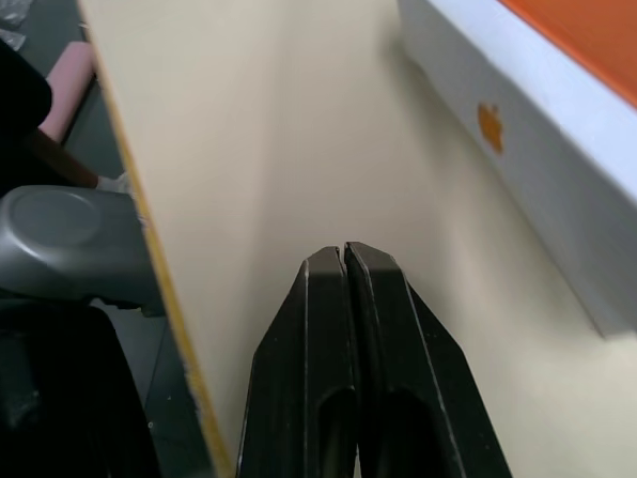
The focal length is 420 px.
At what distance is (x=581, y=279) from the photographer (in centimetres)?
8.8

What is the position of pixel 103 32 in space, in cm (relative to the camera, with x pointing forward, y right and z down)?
(18.5, -9.5, -9.2)

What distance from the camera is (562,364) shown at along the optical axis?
89 millimetres

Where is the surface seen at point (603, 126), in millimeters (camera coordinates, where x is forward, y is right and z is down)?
(72, 49, -19)

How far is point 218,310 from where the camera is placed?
0.335 feet

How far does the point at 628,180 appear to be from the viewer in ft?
0.218

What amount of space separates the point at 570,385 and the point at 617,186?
0.142 ft

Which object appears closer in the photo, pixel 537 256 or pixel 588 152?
pixel 588 152

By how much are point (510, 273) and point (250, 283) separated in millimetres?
63

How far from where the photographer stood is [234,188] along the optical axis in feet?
0.406

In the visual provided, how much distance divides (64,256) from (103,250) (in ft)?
0.091

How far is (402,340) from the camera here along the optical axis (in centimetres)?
6.3

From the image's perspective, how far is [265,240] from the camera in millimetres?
112

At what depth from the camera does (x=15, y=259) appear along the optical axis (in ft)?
0.955

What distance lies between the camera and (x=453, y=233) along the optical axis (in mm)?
107

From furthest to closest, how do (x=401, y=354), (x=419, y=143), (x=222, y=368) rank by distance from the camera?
1. (x=419, y=143)
2. (x=222, y=368)
3. (x=401, y=354)

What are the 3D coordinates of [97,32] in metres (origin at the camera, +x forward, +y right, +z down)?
(0.186, -0.098, -0.092)

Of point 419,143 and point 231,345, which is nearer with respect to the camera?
point 231,345

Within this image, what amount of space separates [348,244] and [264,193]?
4.0 cm

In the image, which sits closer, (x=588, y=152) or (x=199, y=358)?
(x=588, y=152)

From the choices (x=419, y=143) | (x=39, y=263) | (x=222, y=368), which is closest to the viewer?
(x=222, y=368)

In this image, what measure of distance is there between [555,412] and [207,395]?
0.244 ft
